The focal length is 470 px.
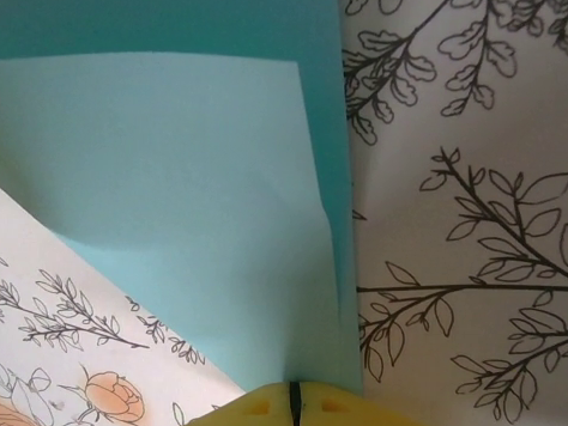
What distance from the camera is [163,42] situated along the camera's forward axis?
0.233ft

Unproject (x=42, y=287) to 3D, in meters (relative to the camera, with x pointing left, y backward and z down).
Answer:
(0.056, -0.109, 0.017)

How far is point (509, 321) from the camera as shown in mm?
70

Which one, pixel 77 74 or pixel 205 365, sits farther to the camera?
pixel 205 365

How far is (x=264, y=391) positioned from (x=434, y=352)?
0.031 meters

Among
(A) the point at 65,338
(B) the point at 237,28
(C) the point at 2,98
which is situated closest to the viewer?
(B) the point at 237,28

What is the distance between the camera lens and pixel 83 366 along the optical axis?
0.115 metres

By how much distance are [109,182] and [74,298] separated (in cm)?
3.6

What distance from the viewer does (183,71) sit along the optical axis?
0.072 metres

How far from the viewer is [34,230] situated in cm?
10.2

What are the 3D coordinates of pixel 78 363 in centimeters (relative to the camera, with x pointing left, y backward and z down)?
(5.1, -11.6, 3.8)

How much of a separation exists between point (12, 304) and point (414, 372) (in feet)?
0.319

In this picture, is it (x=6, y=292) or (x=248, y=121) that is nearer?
(x=248, y=121)

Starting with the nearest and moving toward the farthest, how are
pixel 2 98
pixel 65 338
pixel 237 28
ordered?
pixel 237 28, pixel 2 98, pixel 65 338

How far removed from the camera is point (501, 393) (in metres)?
0.076

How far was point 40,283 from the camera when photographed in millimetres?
108

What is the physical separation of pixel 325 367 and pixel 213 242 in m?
0.031

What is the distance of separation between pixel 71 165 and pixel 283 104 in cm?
4.4

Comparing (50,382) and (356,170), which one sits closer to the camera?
(356,170)

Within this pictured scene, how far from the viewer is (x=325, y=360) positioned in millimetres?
85

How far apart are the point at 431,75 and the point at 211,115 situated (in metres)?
0.033

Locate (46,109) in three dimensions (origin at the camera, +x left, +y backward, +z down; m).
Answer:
(0.042, -0.084, -0.018)

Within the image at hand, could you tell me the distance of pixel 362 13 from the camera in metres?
0.061
